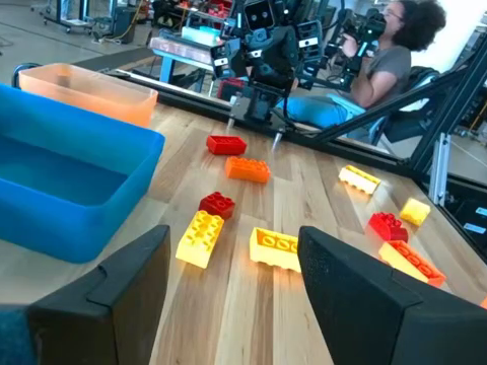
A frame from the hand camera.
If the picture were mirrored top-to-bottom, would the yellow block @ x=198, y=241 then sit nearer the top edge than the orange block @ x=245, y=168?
Yes
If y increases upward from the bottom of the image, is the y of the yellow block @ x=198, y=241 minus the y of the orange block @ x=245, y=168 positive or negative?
Negative
